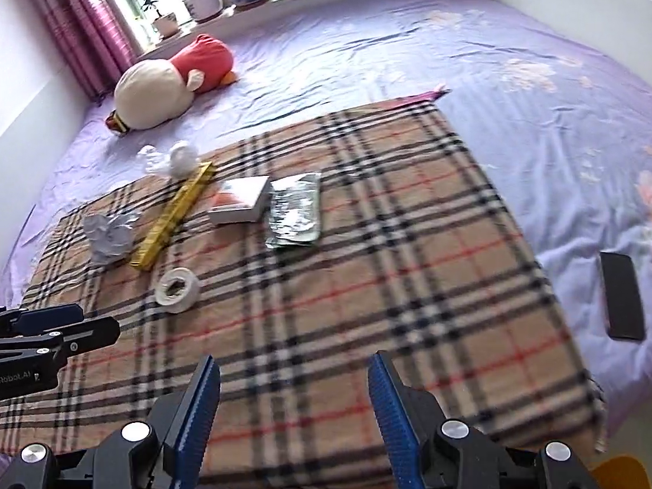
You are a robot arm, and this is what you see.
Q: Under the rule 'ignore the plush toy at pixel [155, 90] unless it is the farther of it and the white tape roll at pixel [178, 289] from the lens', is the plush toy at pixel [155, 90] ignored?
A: No
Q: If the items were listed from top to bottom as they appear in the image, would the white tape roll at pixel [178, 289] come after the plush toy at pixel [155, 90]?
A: Yes
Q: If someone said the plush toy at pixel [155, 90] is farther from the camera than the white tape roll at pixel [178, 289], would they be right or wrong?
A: Right
